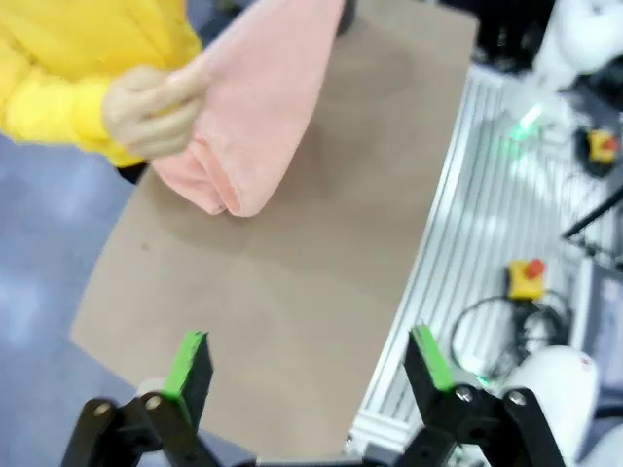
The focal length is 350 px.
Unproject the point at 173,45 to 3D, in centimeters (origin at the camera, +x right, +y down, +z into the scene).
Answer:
(-30.2, -42.9, 65.8)

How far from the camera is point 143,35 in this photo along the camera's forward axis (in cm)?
57.0

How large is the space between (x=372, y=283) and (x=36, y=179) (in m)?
2.396

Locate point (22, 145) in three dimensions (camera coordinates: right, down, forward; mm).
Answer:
(-2217, -725, 2003)

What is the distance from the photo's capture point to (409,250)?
2.017ft

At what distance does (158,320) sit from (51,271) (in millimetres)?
1588

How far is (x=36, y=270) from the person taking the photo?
165.8cm

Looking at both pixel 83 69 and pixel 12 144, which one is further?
pixel 12 144

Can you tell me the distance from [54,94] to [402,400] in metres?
0.846

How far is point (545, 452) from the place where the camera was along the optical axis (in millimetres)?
68

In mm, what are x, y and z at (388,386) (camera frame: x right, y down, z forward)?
(160, 303, 673)

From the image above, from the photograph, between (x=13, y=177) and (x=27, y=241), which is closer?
(x=27, y=241)

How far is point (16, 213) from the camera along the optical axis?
180.9 centimetres

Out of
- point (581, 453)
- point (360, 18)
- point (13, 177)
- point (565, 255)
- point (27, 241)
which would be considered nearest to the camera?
point (581, 453)

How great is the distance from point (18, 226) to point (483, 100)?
260.4cm

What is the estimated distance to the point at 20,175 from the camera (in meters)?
1.905

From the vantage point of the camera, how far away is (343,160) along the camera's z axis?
26.87 inches

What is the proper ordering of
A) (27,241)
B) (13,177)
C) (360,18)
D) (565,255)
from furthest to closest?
(13,177) > (27,241) > (360,18) > (565,255)

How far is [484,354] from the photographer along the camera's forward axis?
66.9cm

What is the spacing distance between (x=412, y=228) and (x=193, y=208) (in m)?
0.425

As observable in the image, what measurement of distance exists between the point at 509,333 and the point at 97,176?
2114 millimetres

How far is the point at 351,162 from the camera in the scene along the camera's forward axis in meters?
0.679

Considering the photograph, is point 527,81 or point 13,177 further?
point 13,177
